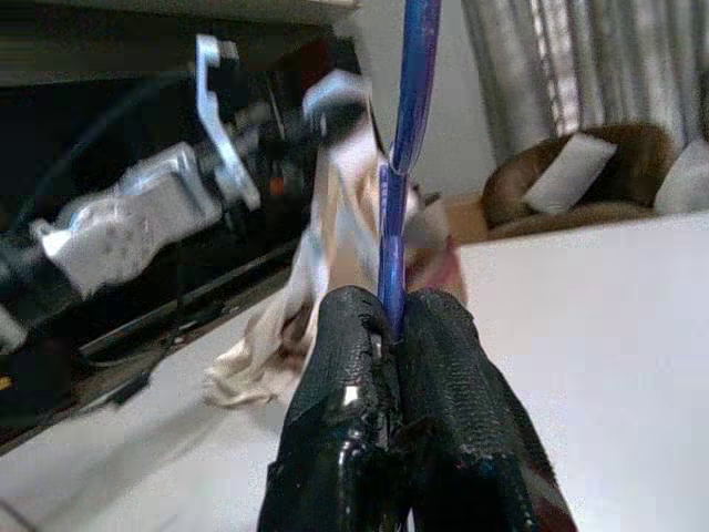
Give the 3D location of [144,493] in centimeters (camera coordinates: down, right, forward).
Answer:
(21.5, -19.4, 41.6)

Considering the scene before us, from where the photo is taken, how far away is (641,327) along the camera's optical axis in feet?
1.342

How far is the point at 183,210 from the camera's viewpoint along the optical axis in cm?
34.5

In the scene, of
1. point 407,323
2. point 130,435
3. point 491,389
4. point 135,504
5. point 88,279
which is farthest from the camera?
point 130,435

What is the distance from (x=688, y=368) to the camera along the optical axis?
1.107ft

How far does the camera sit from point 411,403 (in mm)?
67

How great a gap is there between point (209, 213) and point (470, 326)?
0.304 meters

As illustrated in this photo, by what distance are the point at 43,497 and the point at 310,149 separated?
0.458m

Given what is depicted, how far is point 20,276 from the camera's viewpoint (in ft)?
0.998

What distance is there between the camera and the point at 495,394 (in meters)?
0.065

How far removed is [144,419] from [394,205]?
1.918ft

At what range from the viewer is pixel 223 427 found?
485 mm

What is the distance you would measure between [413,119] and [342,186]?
238 mm

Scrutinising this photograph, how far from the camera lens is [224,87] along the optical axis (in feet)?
1.053

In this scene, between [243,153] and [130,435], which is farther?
[130,435]

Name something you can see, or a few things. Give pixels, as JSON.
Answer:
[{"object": "blue hanger wire", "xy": [407, 167]}]

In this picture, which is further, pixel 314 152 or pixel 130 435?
pixel 130 435

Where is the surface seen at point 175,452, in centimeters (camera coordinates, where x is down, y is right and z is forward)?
(20.0, -18.7, 47.0)
